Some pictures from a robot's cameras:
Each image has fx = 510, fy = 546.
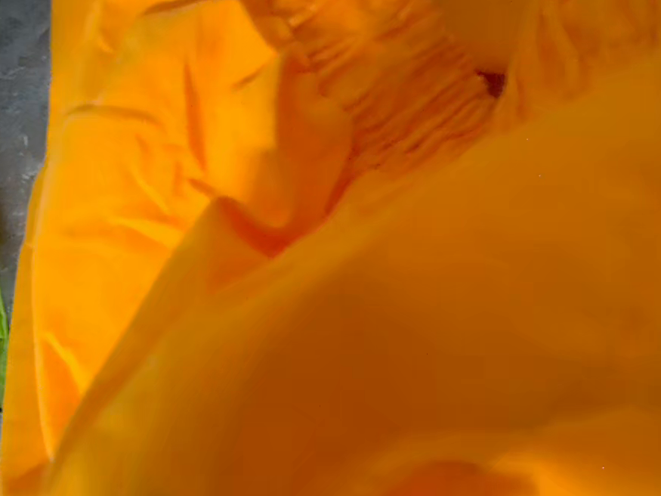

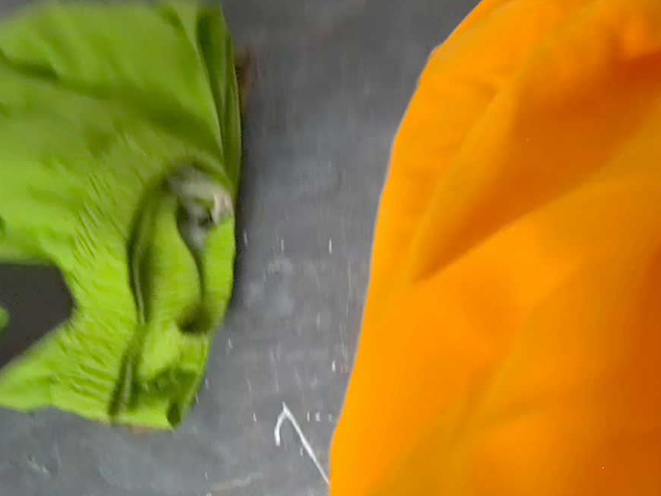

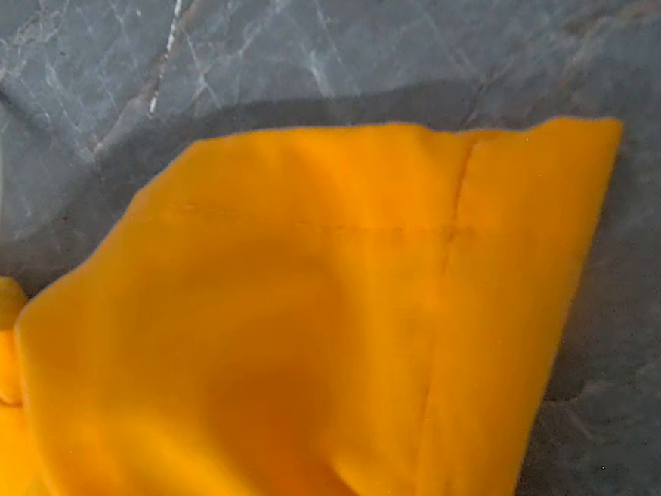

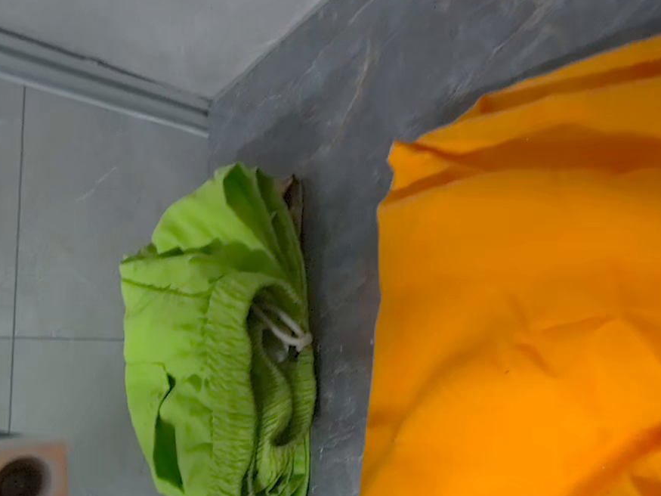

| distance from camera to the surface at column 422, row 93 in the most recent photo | 0.331 m |
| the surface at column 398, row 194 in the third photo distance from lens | 0.100 m |
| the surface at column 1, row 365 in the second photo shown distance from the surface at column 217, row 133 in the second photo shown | 0.261 m |
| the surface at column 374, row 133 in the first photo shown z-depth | 0.140 m |
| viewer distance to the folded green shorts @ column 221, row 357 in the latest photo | 0.409 m |
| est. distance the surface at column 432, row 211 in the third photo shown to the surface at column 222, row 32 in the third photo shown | 0.067 m |
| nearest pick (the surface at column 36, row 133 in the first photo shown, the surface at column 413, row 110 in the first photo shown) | the surface at column 413, row 110 in the first photo shown |
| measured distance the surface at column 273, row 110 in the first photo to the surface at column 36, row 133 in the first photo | 0.208 m |
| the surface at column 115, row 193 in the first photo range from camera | 0.154 m |
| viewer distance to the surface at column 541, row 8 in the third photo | 0.088 m |
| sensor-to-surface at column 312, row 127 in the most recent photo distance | 0.453 m |
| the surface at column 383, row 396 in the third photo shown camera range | 0.099 m |
